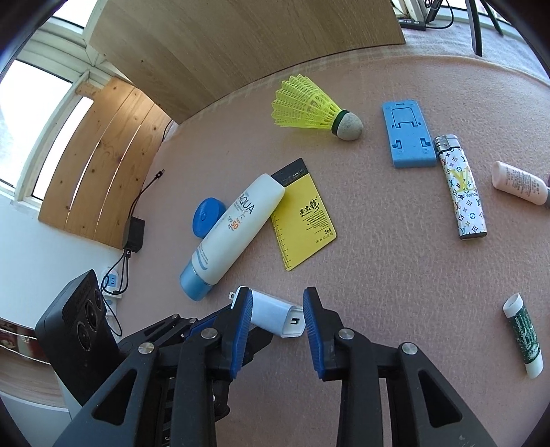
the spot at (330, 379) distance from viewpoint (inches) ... 2.4
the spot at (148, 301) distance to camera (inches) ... 11.7
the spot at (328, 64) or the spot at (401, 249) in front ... spot at (401, 249)
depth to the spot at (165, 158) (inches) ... 17.0
